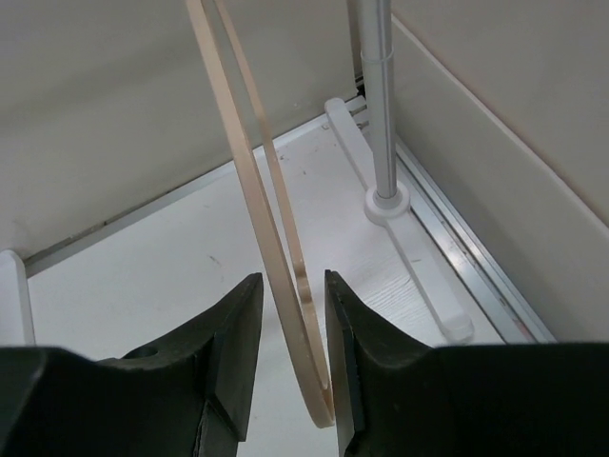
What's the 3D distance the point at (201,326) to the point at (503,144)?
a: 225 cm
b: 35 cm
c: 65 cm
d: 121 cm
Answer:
b
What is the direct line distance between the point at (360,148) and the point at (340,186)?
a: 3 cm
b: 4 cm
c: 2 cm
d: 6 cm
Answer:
d
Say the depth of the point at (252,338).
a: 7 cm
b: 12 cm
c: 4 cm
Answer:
b
